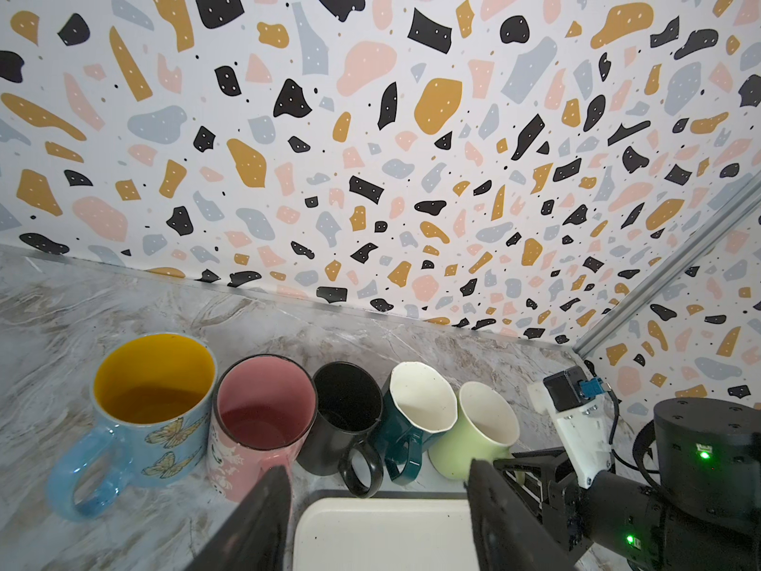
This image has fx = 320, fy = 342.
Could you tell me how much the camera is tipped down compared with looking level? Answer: 34 deg
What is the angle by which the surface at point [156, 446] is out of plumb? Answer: 1 deg
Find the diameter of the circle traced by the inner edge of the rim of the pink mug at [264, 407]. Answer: 82 mm
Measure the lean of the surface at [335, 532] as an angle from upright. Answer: 89 deg
